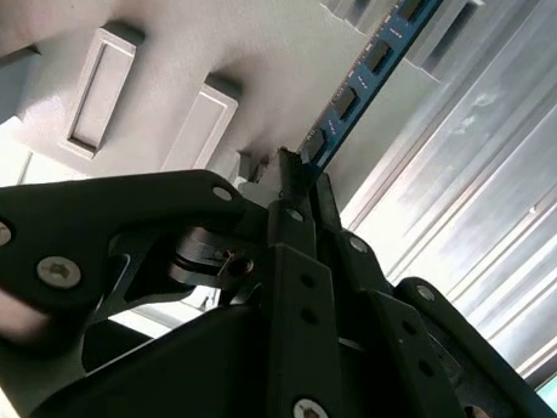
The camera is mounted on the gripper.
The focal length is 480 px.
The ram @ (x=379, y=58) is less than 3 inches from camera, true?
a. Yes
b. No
b
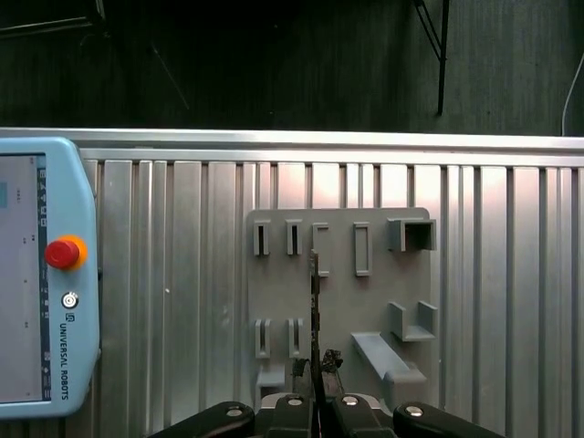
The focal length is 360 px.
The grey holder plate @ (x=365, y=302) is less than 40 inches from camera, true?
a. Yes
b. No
a
